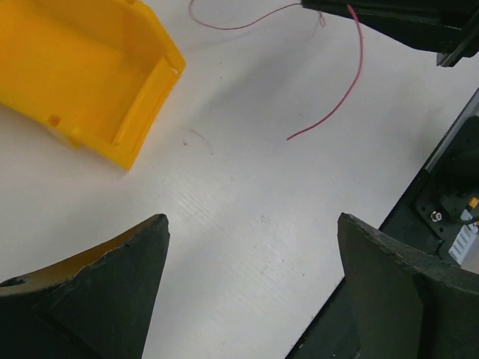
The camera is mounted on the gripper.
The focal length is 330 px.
Along the approach vector, what's the offset from the TCP to the yellow bin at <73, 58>, in metres?
0.204 m

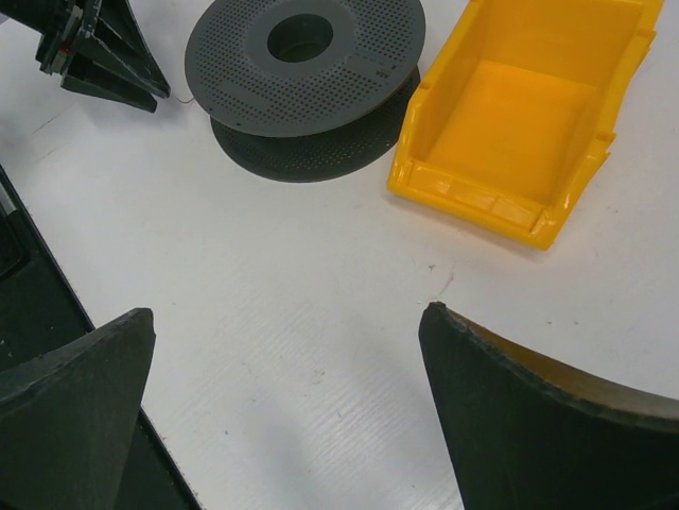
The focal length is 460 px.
Along the approach vector, what's the offset from the TCP to the dark grey perforated spool at <300, 63>, in metres?
0.268 m

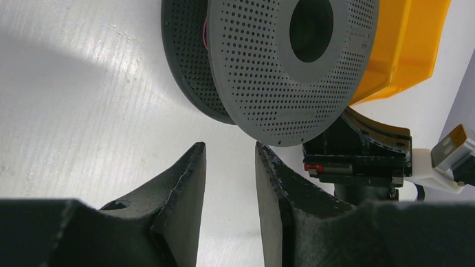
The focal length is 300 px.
Along the approach vector, what's the offset from the TCP to the dark grey perforated spool at <285, 93>, in metres?
0.081 m

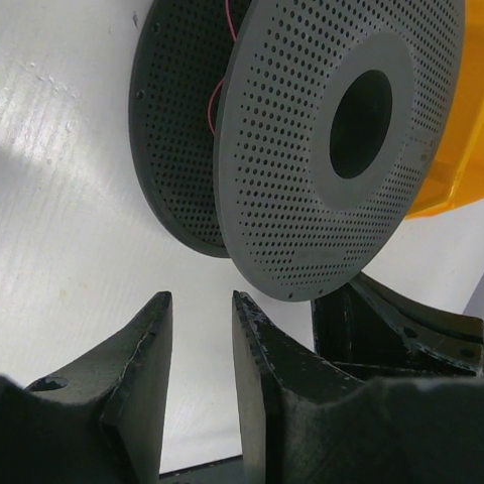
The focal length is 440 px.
Along the approach vector, what's the offset from the TCP to the dark grey perforated spool at <312, 202>, in metres?
0.074 m

